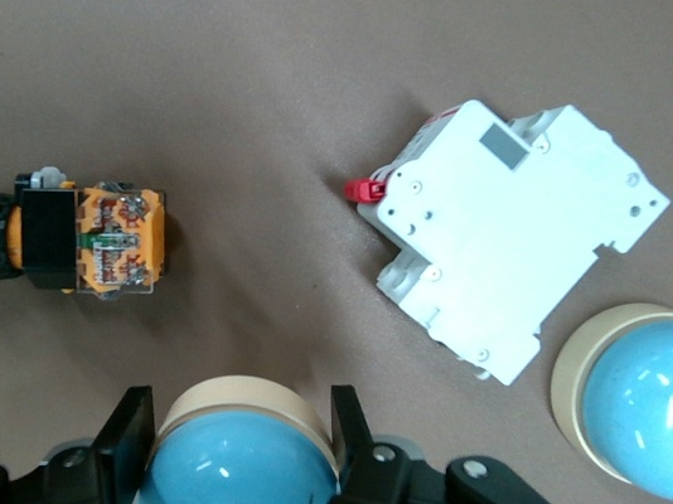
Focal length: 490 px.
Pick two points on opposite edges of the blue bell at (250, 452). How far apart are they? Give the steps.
Actual size: about 5.0 cm
Endpoints: (154, 452), (333, 452)
Size in pixels = 333 - 154 = 179 px
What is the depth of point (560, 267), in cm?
14.3
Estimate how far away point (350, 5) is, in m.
0.170
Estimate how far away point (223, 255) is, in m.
0.177
